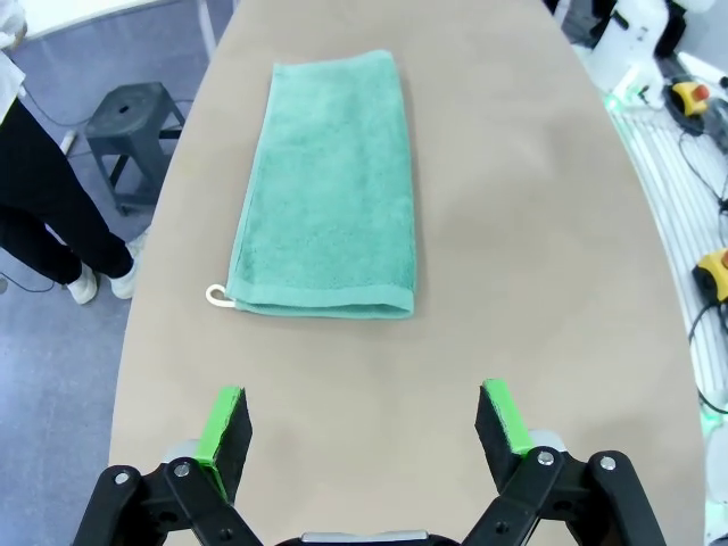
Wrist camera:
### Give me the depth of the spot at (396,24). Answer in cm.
57.4 cm

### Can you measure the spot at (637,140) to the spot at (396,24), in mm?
542 mm

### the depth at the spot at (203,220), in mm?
407 mm

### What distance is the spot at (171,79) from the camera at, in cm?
182.3 cm

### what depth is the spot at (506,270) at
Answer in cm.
39.2 cm

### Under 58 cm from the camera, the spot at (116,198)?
no

